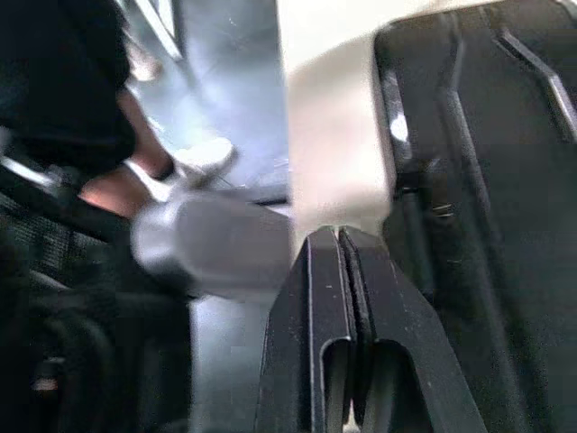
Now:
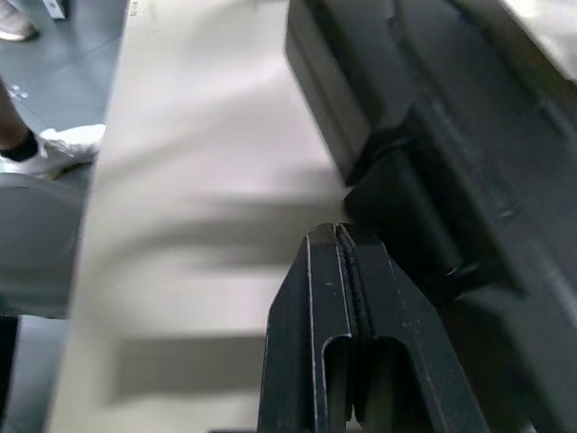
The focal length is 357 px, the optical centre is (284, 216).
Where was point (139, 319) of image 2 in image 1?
hidden
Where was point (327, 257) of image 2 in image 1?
on the gripper
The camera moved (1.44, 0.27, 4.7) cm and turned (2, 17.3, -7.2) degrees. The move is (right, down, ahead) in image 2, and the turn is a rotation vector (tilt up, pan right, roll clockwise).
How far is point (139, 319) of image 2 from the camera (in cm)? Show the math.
In image 1: hidden, so can't triangulate
Estimated depth ≈ 10.0 cm
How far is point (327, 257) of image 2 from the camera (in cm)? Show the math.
In image 1: it moves with the camera, so can't triangulate
Estimated depth ≈ 7.5 cm
